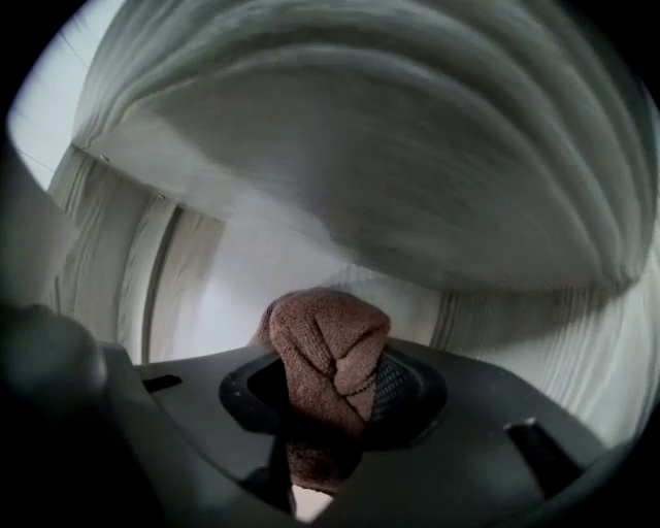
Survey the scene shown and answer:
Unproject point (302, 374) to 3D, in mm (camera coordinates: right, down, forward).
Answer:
(-16, 62, 73)

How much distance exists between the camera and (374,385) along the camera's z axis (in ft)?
0.25

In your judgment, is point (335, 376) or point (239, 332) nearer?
point (335, 376)

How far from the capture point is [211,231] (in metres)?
0.13

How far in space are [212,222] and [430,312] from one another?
0.21m

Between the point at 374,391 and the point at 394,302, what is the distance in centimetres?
6.4

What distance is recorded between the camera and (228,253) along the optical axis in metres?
0.12

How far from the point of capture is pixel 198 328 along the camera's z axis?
0.11 meters

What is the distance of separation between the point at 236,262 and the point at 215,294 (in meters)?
0.04

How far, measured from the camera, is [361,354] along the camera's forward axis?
78mm

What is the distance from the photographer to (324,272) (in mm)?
119

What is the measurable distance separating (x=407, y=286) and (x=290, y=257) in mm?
95

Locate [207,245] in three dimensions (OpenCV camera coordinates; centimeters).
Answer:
(-11.6, -1.4, 12.4)

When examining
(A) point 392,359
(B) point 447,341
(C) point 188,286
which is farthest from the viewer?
(C) point 188,286

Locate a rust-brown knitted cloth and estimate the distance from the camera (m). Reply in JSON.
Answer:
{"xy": [328, 361], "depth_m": 0.077}

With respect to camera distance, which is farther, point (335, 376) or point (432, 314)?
point (432, 314)

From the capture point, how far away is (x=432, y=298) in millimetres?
111

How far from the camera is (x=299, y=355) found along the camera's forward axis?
0.251 ft
